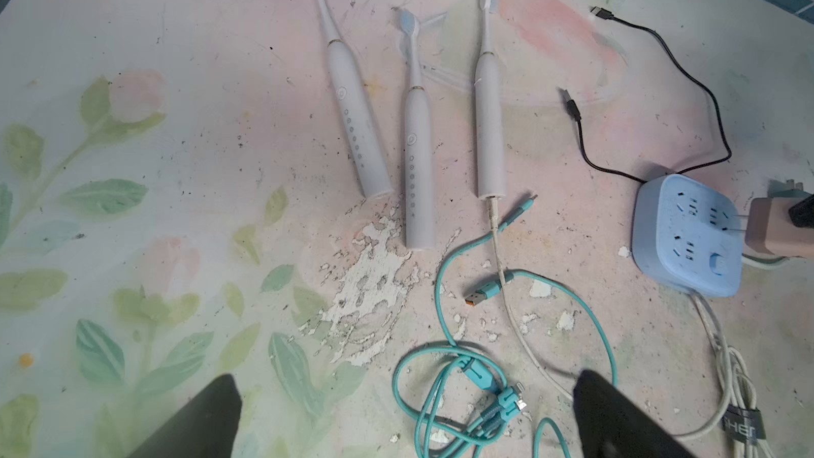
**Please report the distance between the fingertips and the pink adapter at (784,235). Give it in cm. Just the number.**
33.0

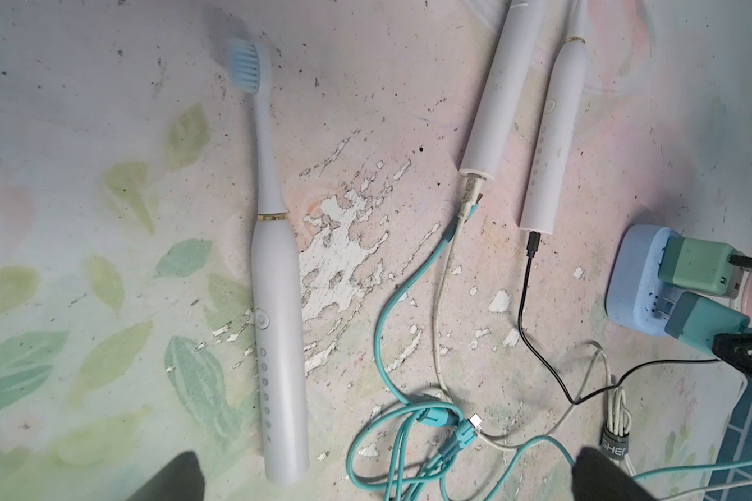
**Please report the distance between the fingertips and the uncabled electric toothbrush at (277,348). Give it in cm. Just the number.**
11.3

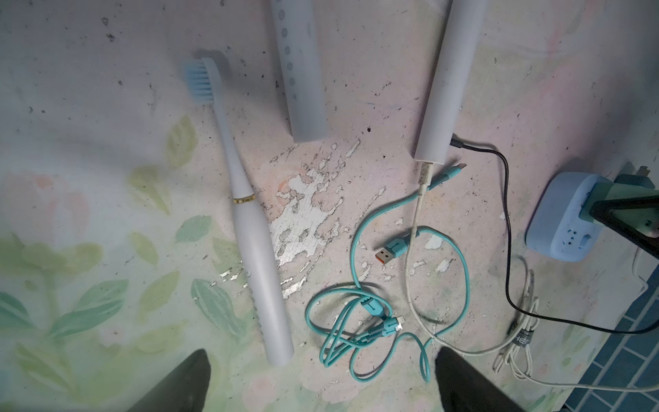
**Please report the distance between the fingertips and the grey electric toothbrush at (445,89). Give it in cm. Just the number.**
18.8

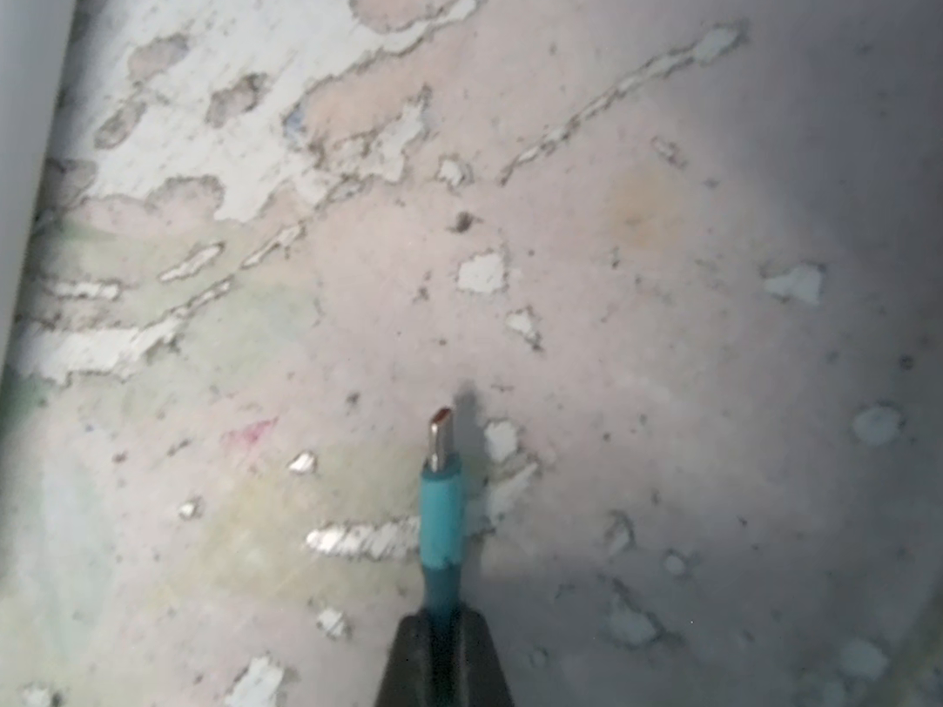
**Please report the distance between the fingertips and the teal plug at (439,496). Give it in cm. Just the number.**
2.3

